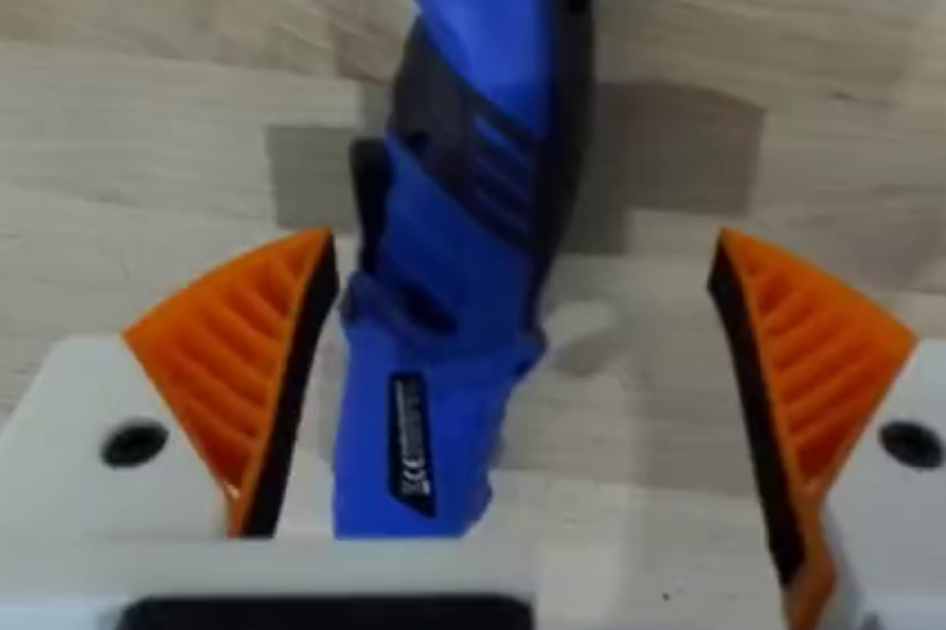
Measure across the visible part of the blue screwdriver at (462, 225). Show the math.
Real span: about 5.6 cm
Edges: (360, 207), (560, 243)
Span in pixels = sqrt((560 - 360)^2 + (243 - 207)^2) = 203 px
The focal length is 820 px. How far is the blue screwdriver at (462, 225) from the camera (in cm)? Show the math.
Depth = focal length * real span / span in pixels = 820 * 5.6 / 203 = 22.6 cm
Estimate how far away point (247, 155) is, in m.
0.241
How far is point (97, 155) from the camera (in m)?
0.245
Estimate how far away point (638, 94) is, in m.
0.223
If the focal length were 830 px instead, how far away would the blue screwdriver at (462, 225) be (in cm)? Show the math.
Depth = focal length * real span / span in pixels = 830 * 5.6 / 203 = 22.9 cm
